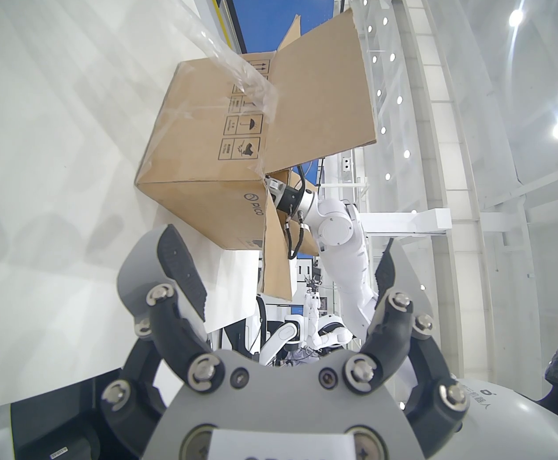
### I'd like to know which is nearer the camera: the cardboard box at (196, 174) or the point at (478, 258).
the cardboard box at (196, 174)

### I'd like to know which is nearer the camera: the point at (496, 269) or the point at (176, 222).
the point at (176, 222)

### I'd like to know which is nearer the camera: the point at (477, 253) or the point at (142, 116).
the point at (142, 116)

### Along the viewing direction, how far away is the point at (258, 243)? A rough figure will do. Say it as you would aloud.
forty-five centimetres

